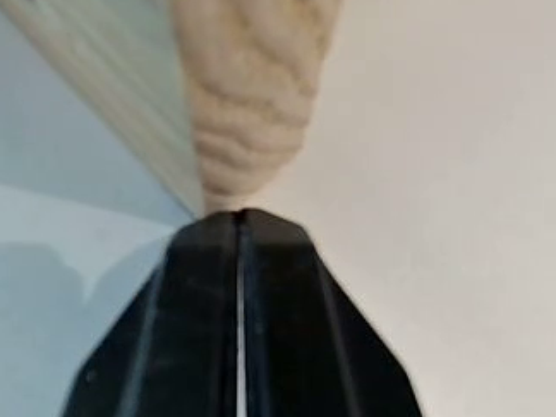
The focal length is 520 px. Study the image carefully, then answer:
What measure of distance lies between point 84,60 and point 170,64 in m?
0.037

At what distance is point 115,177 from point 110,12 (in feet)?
0.128

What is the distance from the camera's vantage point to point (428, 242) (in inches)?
4.21

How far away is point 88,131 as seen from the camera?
0.352 feet

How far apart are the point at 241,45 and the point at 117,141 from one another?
48 millimetres

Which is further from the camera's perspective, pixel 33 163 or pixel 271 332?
pixel 33 163

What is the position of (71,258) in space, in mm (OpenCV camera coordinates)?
(-39, 9, 94)

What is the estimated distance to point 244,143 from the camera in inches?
3.57

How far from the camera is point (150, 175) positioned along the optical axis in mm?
105

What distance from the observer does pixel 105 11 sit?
73 mm

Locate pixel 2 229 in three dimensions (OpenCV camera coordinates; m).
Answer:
(-0.052, 0.004, 0.094)

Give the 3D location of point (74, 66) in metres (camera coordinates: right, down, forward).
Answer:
(-0.042, -0.029, 0.103)

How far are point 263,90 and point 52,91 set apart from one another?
0.185 feet

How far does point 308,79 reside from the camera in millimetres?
90

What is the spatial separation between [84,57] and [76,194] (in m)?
0.027

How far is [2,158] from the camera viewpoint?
0.328ft

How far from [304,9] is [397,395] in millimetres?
51

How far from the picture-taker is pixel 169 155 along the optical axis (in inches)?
3.79

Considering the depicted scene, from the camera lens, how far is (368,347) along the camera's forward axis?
0.216ft

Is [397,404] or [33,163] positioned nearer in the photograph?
[397,404]
